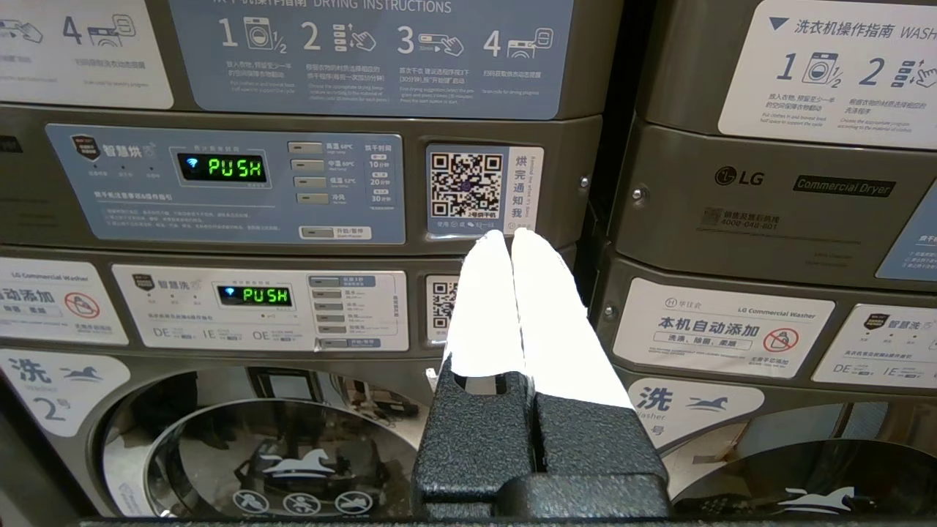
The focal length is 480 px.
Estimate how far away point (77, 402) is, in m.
0.555
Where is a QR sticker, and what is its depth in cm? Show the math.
Pixel: (466, 174)
Edges: (429, 184), (501, 187)
Apparent span = sqrt((501 - 429)**2 + (187 - 184)**2) = 72 px
Actual span ~ 6.2 cm
Depth = focal length * actual span / apparent span = 480 * 6.2 / 72 = 41.3 cm
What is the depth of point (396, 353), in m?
0.515
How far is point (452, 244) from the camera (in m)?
0.444
